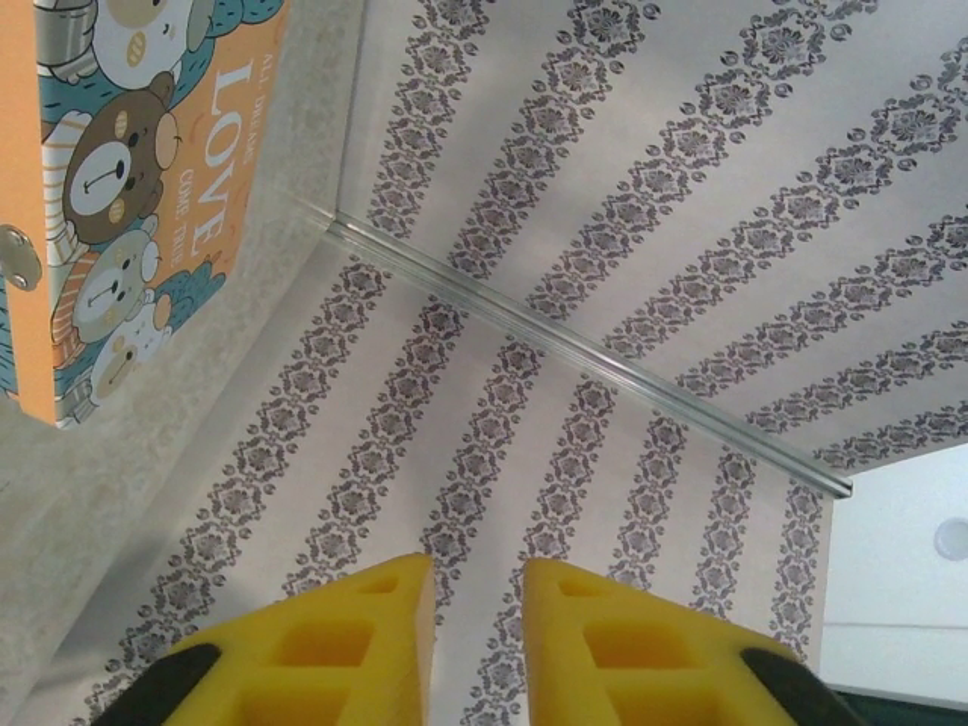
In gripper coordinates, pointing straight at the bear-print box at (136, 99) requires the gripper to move up.
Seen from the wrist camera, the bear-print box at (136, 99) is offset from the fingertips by 10 centimetres to the left.
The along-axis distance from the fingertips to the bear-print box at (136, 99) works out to 12 centimetres.
